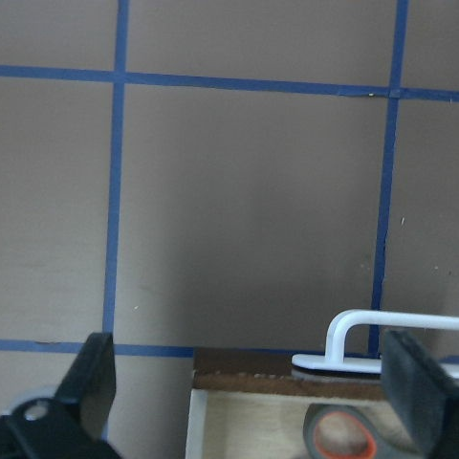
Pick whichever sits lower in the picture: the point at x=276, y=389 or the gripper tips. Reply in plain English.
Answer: In the picture, the point at x=276, y=389 appears lower than the gripper tips.
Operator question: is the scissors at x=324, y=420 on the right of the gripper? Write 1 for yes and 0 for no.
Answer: 1
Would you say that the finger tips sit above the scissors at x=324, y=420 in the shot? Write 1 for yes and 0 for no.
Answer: 1.
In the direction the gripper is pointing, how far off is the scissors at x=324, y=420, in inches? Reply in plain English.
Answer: Only counting the approach direction, the scissors at x=324, y=420 are forward of the fingertip plane by 4.6 inches.
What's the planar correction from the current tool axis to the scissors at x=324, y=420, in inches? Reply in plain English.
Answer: To line the gripper up with the scissors at x=324, y=420 in its own frame, it should move 2.3 inches right and 4.5 inches down.
